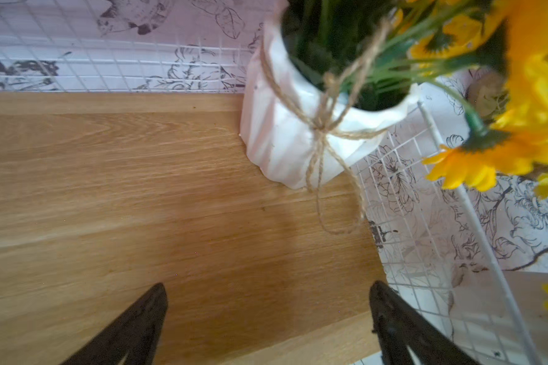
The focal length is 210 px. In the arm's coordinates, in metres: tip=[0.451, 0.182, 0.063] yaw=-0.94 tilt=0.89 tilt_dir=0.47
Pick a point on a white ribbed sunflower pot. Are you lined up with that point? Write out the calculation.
White ribbed sunflower pot: at (277, 137)
Spot straight below the gripper: (256, 289)
Offset right in the picture ≈ 0.000 m
Offset up in the picture ≈ 0.073 m
Picture right, in the arm's axes = (cos(yaw), sin(yaw)) = (cos(-0.94), sin(-0.94)) = (0.590, -0.808)
Picture up, in the arm's axes = (-sin(yaw), cos(yaw)) = (0.808, 0.590)
Move = offset right × picture right + offset up × picture up = 0.000 × (0.590, -0.808) + 0.073 × (0.808, 0.590) = (0.059, 0.043) m
Goal = tip + move = (0.451, 0.182) + (0.059, 0.043) = (0.510, 0.225) m
Length of the move = √(0.059² + 0.043²) = 0.073 m
Lined up (within 0.02 m)? 0.073 ≥ 0.02, so no
